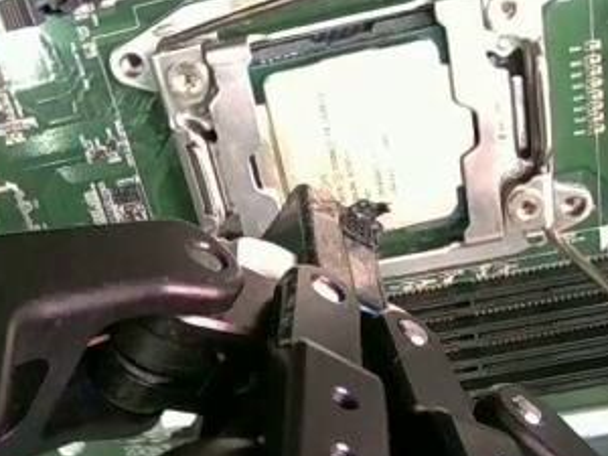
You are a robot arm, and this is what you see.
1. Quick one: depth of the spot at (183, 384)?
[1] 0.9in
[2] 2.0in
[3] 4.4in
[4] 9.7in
3
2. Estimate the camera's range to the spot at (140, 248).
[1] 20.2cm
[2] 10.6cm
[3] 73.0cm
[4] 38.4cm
2
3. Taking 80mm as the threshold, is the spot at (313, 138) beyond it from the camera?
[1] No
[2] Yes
2
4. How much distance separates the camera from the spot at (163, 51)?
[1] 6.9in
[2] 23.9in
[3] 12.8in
1
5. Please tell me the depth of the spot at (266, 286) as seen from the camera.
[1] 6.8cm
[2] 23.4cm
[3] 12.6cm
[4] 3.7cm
3
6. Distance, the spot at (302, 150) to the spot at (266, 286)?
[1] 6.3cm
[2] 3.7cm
1
